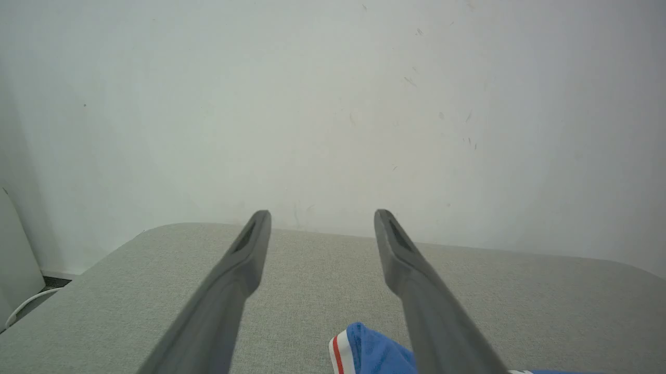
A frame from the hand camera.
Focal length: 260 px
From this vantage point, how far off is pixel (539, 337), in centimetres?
28.9 cm.
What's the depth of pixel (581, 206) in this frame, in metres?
0.648 m.
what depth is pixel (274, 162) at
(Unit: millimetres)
613 mm.
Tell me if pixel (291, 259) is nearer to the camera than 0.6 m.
Yes.
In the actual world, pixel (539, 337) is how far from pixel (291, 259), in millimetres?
338 mm.
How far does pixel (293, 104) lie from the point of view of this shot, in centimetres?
56.8 cm.
